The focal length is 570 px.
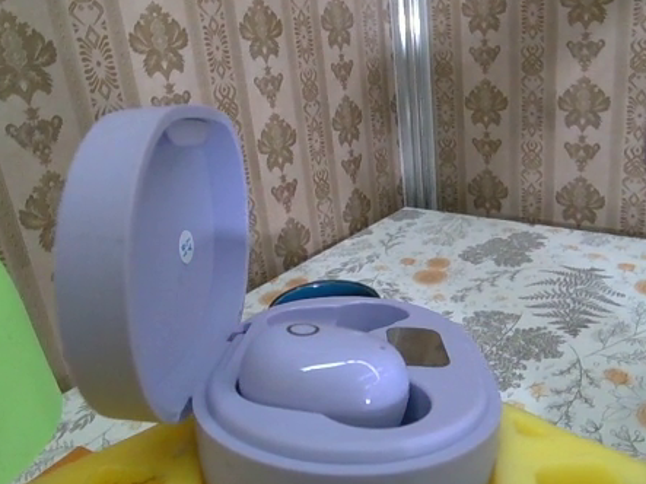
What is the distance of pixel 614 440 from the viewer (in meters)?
0.388

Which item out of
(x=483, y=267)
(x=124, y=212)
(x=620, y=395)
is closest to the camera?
(x=124, y=212)

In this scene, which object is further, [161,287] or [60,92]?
[60,92]

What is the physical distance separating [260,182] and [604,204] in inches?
18.53

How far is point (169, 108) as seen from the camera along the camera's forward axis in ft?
0.227

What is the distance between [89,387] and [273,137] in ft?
2.167

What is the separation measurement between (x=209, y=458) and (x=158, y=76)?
56.7 centimetres

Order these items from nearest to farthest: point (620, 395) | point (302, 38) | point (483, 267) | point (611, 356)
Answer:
point (620, 395)
point (611, 356)
point (483, 267)
point (302, 38)

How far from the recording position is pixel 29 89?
486mm

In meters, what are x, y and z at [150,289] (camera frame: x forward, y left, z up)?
(0.077, 0.023, -0.006)

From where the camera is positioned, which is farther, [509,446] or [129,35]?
[129,35]

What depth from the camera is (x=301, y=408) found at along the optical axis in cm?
6.4

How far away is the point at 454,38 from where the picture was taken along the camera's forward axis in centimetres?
82.9

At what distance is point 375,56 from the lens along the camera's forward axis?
833 millimetres

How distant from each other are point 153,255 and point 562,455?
0.192 feet

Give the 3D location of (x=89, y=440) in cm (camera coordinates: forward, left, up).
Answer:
(45.9, 18.5, -15.8)

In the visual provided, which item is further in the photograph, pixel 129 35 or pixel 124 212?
pixel 129 35

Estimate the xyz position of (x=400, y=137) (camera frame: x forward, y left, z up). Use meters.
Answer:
(0.912, -0.125, 0.169)

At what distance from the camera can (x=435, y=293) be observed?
62.7 centimetres

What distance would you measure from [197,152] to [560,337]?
1.632ft

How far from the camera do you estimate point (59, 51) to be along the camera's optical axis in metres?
0.499

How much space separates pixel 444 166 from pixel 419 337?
2.830 feet

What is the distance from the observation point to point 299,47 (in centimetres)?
71.7
